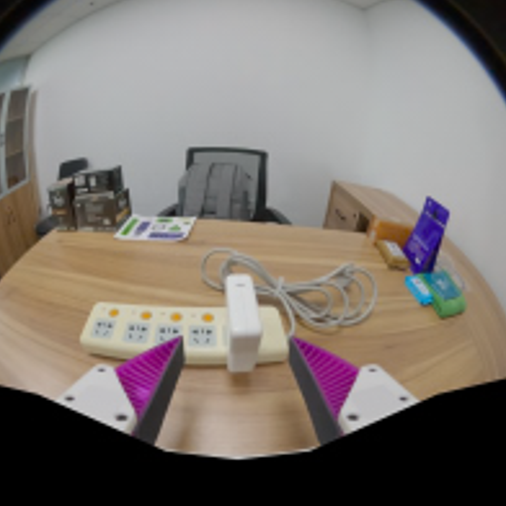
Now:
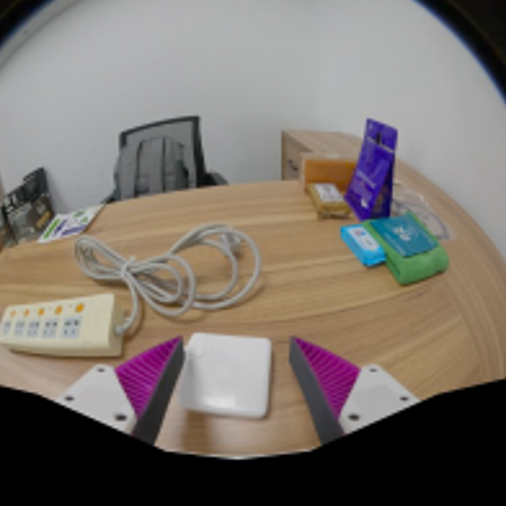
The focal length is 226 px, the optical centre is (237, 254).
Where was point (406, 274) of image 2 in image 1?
[444, 311]
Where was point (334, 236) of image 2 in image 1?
[401, 282]
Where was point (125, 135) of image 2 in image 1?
[192, 152]
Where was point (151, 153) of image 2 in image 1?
[222, 178]
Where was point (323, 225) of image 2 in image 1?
[393, 274]
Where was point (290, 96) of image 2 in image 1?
[339, 147]
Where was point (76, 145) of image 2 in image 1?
[126, 146]
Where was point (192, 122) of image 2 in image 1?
[260, 157]
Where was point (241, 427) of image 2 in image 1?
hidden
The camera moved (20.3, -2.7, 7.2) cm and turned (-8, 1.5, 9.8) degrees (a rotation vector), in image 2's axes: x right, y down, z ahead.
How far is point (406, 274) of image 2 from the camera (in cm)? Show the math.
In image 1: (444, 311)
Lens distortion: too large to triangulate
Estimated depth ≈ 25.1 cm
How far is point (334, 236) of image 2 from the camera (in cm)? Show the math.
In image 1: (401, 282)
Lens distortion: too large to triangulate
Estimated depth ≈ 35.6 cm
